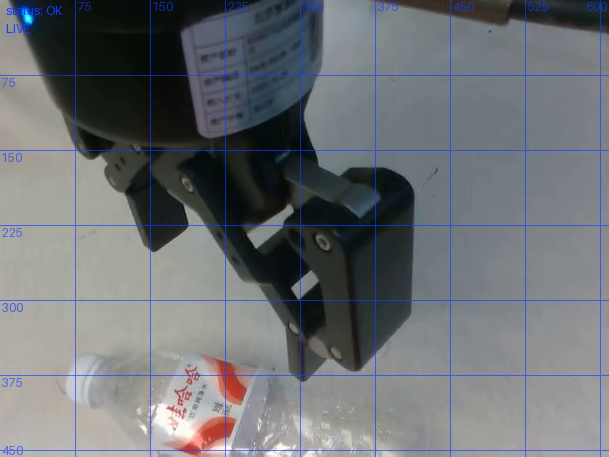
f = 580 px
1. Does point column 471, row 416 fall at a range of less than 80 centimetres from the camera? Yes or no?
Yes.
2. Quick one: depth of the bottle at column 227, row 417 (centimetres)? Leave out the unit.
33.5
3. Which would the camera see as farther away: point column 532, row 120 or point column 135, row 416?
point column 532, row 120
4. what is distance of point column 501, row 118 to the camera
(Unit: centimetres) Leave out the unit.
55.0
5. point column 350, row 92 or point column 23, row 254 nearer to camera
point column 23, row 254
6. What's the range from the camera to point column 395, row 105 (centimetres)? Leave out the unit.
56.6
